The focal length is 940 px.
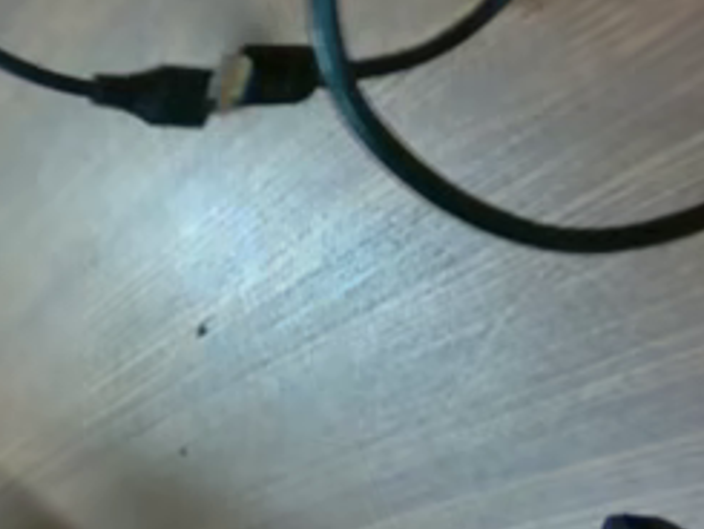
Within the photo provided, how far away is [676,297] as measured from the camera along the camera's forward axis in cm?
25.6

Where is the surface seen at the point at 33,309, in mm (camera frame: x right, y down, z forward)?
(-141, 20, 396)

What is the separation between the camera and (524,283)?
0.903 ft

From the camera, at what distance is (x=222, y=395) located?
0.349 m

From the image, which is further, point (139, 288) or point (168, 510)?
point (168, 510)

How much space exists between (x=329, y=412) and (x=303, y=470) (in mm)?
27

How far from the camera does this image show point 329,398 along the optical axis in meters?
0.323

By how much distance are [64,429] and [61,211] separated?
10.4cm

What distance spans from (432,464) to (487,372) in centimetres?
4.0

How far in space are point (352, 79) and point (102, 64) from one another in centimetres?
20.1

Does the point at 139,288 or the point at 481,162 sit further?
the point at 139,288

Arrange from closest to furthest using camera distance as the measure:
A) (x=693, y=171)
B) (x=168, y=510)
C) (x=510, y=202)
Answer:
(x=693, y=171) → (x=510, y=202) → (x=168, y=510)

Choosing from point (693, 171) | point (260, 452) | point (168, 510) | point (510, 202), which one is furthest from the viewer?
point (168, 510)

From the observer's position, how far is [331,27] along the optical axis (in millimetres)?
161

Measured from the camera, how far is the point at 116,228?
0.355 metres

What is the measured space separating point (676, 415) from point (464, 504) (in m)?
0.074

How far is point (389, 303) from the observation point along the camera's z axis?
0.300m

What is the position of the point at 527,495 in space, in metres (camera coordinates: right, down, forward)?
(0.049, 0.068, 0.294)

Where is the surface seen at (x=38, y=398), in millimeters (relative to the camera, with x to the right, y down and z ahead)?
(-143, 62, 412)

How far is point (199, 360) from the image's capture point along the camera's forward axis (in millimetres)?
350

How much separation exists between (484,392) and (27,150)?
0.684 ft

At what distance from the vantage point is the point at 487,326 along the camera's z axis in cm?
28.5
